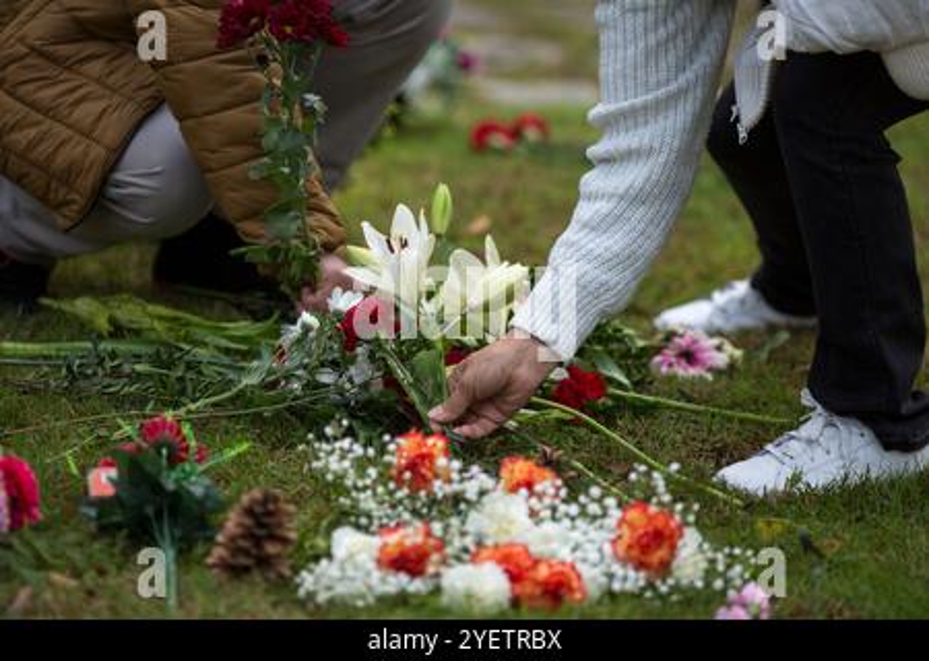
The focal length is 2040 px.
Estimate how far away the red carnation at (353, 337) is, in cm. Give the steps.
Opposite edges: (341, 333), (397, 308)
Physical size ≈ 6.0 cm
Apparent size = √((397 - 341)² + (333 - 308)²) = 61 px
Depth = focal length × physical size / apparent size = 2040 × 6.0 / 61 = 200.7 cm
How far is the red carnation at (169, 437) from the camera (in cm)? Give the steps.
Opposite edges: (140, 423), (188, 458)
Physical size ≈ 5.3 cm
Apparent size = √((188 - 140)² + (458 - 423)²) = 59 px
Depth = focal length × physical size / apparent size = 2040 × 5.3 / 59 = 183.3 cm
